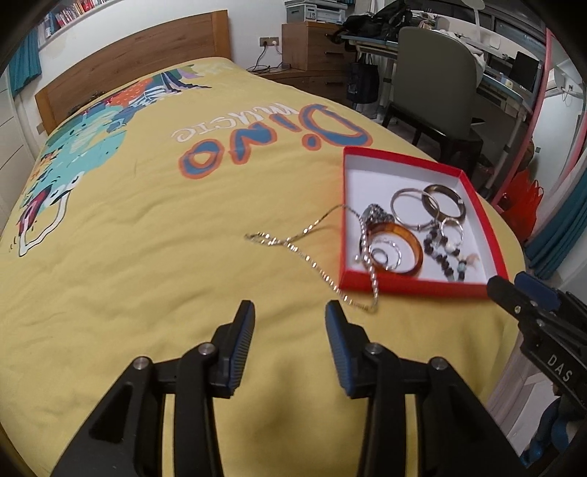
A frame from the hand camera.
less depth (the surface at column 224, row 277 vs the red box at column 411, row 284): The red box at column 411, row 284.
less depth (the surface at column 279, row 87 vs the surface at column 316, row 150): The surface at column 316, row 150.
less depth (the surface at column 107, row 334 vs the surface at column 412, row 168): The surface at column 107, row 334.
less depth (the surface at column 154, row 181 vs the surface at column 135, row 353): The surface at column 135, row 353.
est. distance the red box at column 411, row 284 to the surface at column 316, row 150: 253 millimeters.
distance from the surface at column 412, row 168 to the surface at column 224, row 277: 299 millimeters.
